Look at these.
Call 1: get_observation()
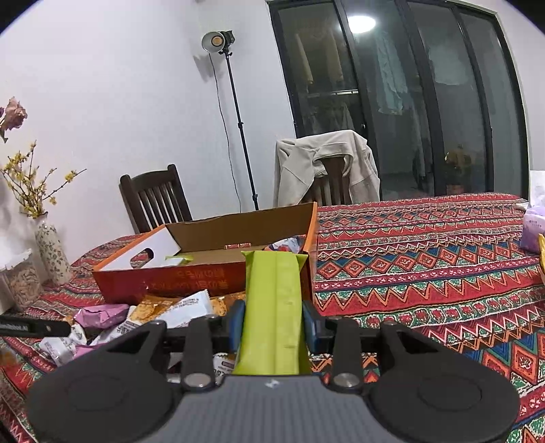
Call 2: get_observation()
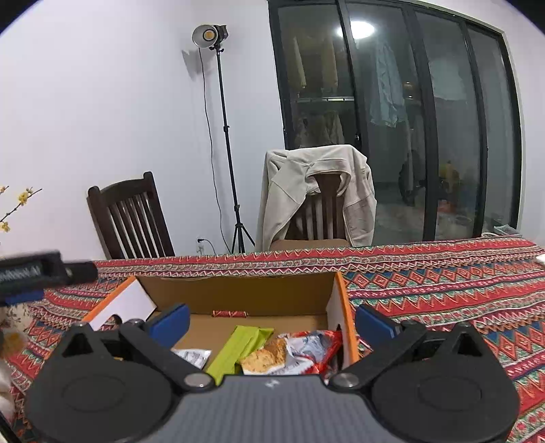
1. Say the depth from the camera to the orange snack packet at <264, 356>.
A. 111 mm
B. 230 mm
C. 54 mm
B
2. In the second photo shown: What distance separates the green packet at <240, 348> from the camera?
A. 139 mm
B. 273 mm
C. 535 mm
B
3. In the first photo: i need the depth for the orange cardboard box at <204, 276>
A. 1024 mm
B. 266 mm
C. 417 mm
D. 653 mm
B
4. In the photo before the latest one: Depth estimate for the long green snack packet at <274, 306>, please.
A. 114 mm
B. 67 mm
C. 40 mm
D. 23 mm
A
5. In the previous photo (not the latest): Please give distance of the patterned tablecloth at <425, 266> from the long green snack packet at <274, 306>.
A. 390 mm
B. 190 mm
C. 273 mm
C
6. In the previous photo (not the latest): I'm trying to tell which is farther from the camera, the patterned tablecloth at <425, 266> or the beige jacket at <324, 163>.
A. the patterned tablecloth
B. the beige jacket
B
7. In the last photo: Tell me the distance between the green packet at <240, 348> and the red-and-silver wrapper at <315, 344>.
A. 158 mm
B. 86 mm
B
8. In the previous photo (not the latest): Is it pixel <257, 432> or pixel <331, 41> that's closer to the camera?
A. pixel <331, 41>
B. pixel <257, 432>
B
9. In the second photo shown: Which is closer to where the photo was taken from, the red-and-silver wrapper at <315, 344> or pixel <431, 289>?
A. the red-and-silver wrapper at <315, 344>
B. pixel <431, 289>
A
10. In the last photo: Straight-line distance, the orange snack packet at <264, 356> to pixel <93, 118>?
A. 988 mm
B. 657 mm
A
